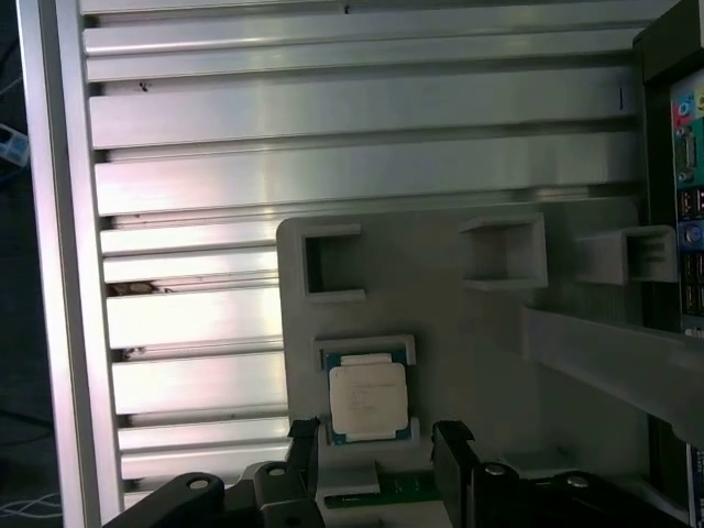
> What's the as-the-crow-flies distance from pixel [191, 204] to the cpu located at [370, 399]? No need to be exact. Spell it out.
fifteen centimetres
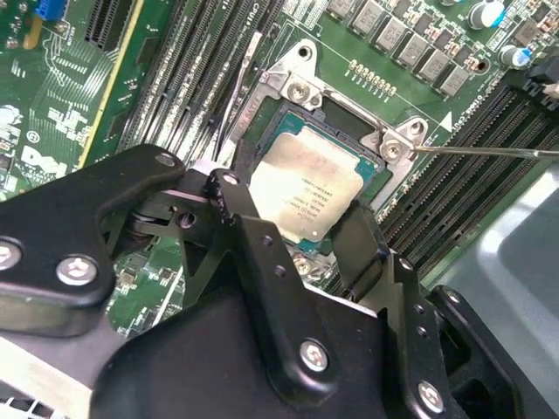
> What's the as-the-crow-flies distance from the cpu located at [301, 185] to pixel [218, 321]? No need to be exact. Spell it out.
nine centimetres
